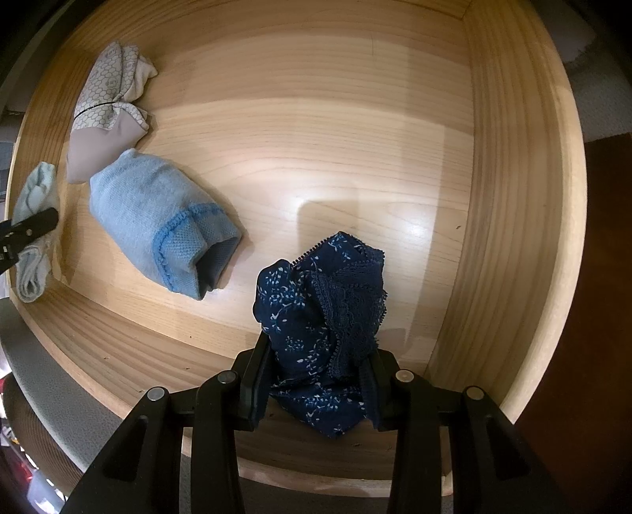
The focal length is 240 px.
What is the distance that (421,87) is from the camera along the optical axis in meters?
0.094

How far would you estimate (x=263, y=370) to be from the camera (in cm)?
7.8

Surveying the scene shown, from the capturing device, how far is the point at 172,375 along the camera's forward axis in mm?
115

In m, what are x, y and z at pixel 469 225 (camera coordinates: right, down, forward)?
(0.078, -0.021, 0.103)

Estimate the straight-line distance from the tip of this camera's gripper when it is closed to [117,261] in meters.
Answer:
0.153

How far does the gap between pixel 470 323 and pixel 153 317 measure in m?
0.192

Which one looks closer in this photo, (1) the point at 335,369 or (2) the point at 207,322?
(1) the point at 335,369

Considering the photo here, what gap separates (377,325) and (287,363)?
3.8 cm

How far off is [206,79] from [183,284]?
125 mm

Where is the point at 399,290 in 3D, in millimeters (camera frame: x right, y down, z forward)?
(43, 11, 117)

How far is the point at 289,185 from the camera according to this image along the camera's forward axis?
0.114 meters

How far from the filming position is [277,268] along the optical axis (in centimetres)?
9.0

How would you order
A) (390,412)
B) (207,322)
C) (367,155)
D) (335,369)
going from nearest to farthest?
(390,412), (335,369), (367,155), (207,322)

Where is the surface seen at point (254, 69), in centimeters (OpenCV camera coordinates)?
(-3.4, -11.4, 10.2)

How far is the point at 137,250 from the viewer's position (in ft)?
0.297

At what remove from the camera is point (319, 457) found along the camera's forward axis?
0.271 ft

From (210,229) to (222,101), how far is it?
7.8 cm

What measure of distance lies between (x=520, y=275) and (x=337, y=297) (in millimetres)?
70

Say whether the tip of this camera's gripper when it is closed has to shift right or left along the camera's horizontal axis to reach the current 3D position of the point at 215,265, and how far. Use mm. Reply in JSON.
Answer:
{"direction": "left", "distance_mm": 52}

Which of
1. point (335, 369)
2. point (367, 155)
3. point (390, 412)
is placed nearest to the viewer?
point (390, 412)

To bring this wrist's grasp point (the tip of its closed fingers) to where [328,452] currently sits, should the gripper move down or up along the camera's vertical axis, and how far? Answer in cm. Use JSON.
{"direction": "down", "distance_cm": 4.5}

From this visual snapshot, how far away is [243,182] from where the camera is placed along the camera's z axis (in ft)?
0.380

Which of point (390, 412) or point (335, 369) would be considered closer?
point (390, 412)

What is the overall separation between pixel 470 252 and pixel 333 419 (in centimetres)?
9.9

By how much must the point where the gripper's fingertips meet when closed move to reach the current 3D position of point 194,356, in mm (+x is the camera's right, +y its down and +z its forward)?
(-78, 19, 6)

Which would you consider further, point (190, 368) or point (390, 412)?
point (190, 368)

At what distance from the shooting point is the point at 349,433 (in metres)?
0.097
